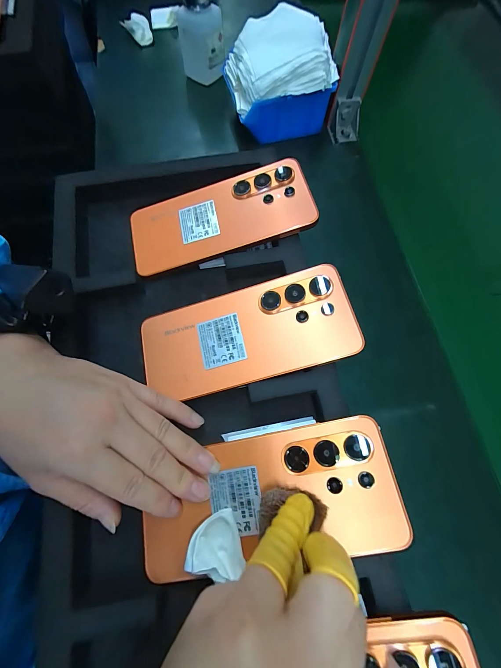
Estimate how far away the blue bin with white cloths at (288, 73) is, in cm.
39.0
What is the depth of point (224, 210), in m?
0.263
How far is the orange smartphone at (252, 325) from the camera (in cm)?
22.8
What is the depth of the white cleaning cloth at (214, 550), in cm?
17.8
